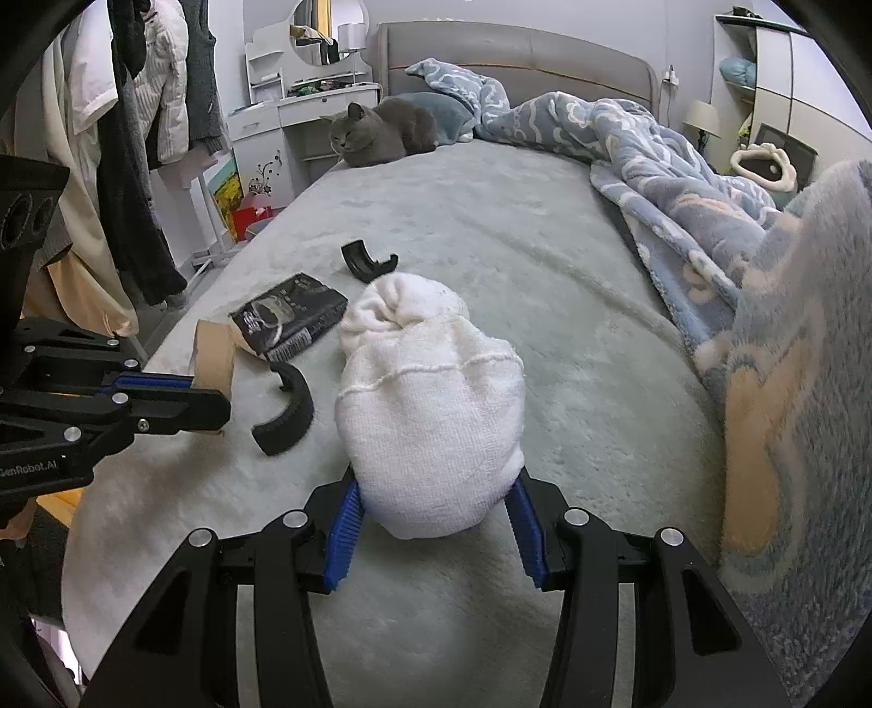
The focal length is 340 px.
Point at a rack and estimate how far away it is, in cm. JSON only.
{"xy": [201, 214], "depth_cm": 107.1}
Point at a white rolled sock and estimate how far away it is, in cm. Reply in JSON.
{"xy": [431, 420], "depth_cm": 9.4}
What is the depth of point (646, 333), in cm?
20.6
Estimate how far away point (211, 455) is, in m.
0.142
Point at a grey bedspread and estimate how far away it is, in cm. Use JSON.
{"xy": [518, 262], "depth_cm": 27.4}
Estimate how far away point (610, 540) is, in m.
0.065
